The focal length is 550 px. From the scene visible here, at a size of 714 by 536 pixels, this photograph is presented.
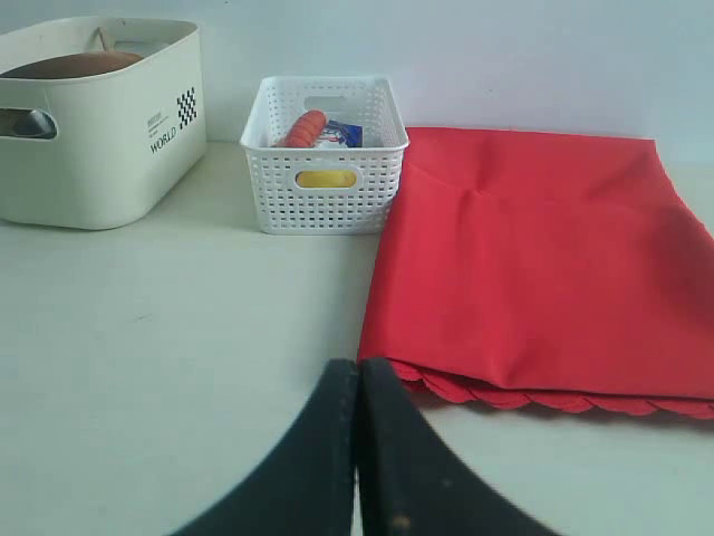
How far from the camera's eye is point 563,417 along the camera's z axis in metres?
0.34

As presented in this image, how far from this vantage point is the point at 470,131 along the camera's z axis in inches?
25.04

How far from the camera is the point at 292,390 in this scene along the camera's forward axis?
35.1 centimetres

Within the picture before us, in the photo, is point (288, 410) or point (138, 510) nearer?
point (138, 510)

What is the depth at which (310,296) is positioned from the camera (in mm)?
432

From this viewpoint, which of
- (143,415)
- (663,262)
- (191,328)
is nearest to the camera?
(143,415)

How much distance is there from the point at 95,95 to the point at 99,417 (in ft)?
0.83

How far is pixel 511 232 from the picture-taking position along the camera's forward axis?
0.50 metres

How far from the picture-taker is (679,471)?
30.9cm

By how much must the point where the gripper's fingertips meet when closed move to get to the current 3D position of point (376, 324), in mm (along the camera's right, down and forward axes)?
(13, 19, 254)

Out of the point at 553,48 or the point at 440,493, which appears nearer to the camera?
the point at 440,493

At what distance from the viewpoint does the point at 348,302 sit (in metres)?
0.43

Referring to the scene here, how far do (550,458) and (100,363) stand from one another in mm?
287

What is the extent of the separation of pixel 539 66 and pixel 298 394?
0.46 metres

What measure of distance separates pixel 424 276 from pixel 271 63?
35.3 centimetres

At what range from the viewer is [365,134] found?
666 mm

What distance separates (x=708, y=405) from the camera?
13.04 inches

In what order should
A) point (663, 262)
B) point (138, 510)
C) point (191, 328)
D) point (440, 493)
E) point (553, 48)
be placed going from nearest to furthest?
1. point (440, 493)
2. point (138, 510)
3. point (191, 328)
4. point (663, 262)
5. point (553, 48)

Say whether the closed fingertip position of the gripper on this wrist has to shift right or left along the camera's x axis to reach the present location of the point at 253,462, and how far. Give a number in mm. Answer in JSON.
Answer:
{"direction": "left", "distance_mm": 57}

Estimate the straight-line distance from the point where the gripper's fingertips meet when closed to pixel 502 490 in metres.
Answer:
0.22

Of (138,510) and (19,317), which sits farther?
(19,317)

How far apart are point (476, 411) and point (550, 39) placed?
0.43m

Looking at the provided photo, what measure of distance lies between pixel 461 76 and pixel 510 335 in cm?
35.3

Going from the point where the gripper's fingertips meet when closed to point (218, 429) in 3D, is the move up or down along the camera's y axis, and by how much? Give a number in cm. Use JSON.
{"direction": "down", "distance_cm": 7.3}

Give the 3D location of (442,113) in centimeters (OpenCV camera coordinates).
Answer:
(10.4, -15.8, 65.2)

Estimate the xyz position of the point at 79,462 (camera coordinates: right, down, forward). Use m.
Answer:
(-0.151, 0.118, 0.304)

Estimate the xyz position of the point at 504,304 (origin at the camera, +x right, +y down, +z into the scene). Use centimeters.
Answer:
(11.2, 4.3, 41.2)
